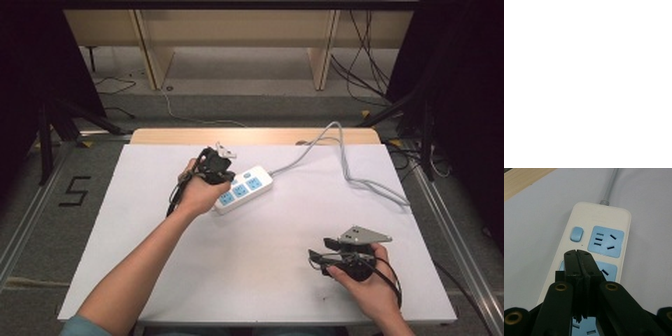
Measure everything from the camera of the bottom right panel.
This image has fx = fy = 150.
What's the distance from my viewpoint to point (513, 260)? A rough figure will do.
Around 19 cm.
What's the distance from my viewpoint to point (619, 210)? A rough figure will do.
Around 19 cm.
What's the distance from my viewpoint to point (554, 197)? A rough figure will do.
Around 24 cm.
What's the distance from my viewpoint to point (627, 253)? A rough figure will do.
Around 20 cm.
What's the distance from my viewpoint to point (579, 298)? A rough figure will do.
Around 8 cm.
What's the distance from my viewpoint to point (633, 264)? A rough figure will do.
Around 20 cm.
